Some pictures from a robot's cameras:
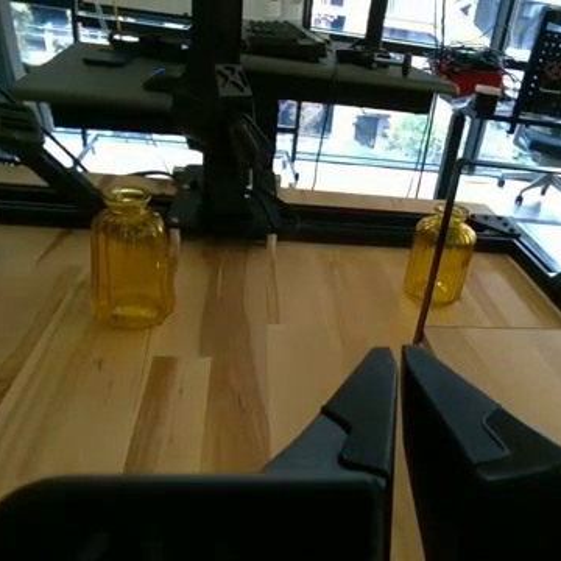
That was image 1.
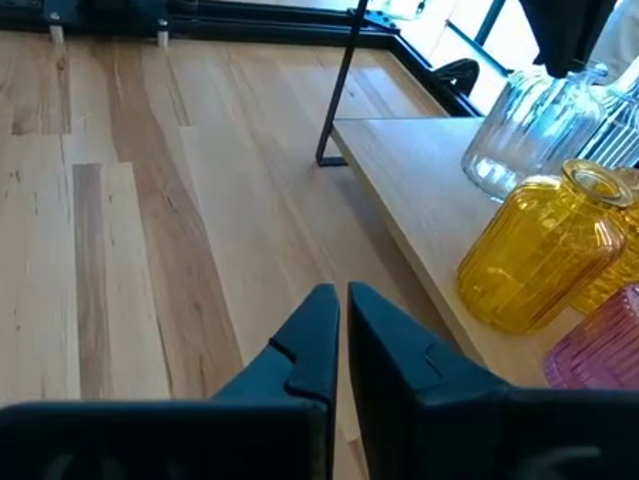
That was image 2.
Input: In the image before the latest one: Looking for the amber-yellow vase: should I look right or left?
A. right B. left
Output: B
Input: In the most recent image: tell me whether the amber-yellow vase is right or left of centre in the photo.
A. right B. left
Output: A
